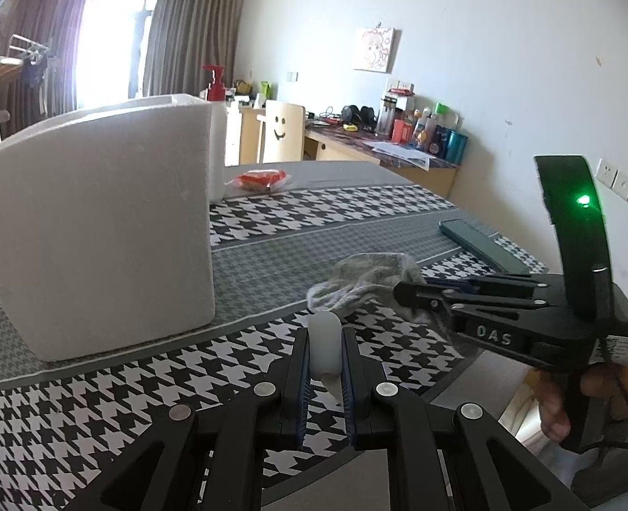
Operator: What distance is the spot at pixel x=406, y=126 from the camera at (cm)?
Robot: 114.3
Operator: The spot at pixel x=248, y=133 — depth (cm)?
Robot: 169.1
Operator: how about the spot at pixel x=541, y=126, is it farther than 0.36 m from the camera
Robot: yes
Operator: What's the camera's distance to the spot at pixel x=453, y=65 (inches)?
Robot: 37.6
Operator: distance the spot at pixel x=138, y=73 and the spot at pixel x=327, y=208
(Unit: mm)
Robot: 3687
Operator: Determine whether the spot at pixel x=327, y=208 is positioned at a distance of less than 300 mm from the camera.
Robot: no
